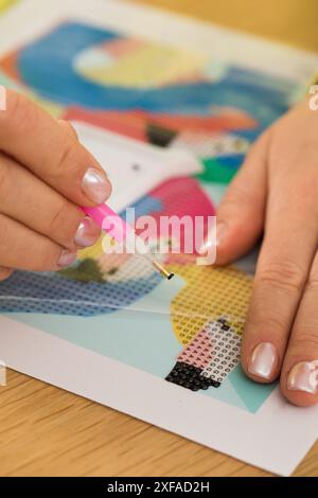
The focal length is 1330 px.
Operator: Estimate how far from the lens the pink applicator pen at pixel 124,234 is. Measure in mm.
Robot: 488 millimetres.
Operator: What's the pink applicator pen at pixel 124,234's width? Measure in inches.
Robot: 0.3 inches.
